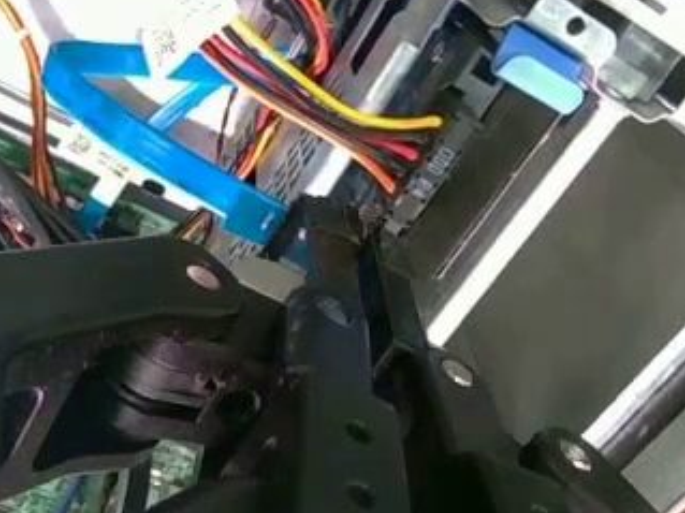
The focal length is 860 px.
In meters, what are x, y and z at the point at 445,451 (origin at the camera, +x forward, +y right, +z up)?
(0.108, 0.013, -0.025)

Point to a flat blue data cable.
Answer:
(134, 140)

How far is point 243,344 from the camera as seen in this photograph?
11.2 cm

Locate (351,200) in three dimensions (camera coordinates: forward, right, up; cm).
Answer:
(18.0, 0.2, 1.1)

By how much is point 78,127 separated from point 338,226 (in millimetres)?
138

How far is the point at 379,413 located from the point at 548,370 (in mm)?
158

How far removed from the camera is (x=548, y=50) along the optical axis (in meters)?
0.16

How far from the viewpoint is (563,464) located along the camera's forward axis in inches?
4.57

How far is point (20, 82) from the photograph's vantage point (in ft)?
0.98

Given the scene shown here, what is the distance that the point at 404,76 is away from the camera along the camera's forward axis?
0.17 meters

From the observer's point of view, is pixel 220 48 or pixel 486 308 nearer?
pixel 220 48

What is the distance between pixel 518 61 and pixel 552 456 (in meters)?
0.07

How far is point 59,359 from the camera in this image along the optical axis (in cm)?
8.8

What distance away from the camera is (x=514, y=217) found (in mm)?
177

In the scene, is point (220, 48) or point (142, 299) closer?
point (142, 299)

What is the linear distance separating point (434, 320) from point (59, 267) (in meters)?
0.11

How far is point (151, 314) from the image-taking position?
0.10 m

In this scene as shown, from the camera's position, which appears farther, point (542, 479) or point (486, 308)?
point (486, 308)
